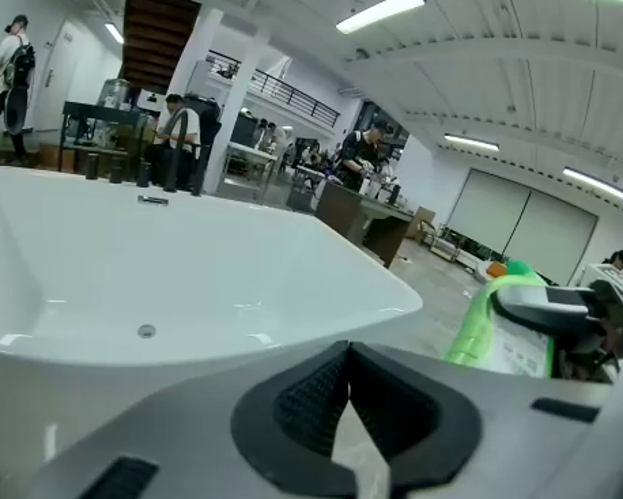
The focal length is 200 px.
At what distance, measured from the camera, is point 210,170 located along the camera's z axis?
2.866 m

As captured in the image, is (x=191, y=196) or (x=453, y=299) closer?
(x=191, y=196)

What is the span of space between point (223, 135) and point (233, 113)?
13.43 inches

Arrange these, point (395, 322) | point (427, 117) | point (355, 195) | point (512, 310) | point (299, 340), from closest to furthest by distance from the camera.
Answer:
point (512, 310)
point (299, 340)
point (395, 322)
point (355, 195)
point (427, 117)

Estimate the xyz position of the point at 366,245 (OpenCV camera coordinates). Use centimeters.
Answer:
(61.2, -4.4, 223.5)

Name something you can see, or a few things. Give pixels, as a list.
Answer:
- bottle [499, 331]

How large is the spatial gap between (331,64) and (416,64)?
5.146 feet

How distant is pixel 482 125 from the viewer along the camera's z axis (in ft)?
8.682

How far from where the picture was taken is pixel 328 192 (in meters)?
1.646

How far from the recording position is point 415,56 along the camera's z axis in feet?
5.964

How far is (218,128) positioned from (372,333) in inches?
117.01

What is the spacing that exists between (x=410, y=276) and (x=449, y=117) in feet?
11.370

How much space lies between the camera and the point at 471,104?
2.383 metres

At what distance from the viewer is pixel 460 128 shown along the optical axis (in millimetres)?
3039

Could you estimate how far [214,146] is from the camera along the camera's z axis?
2.719m

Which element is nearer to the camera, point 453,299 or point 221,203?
point 221,203

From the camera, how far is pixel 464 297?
246.8 cm

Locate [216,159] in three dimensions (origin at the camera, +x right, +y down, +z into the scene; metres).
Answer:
(-1.425, -1.301, 2.828)
